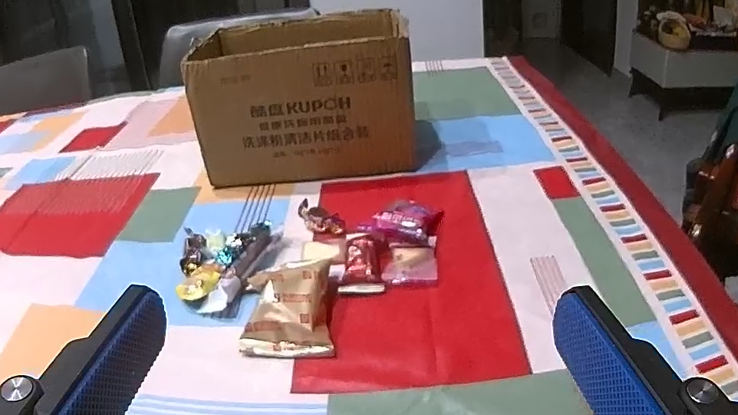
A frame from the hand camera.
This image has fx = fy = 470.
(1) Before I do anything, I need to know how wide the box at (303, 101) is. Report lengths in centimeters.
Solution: About 23.2 cm.
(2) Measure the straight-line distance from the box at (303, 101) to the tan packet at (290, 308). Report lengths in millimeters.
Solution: About 227 mm.
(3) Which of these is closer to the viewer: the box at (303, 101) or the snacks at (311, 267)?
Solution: The snacks.
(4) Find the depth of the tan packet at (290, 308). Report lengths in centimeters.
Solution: About 30.8 cm.
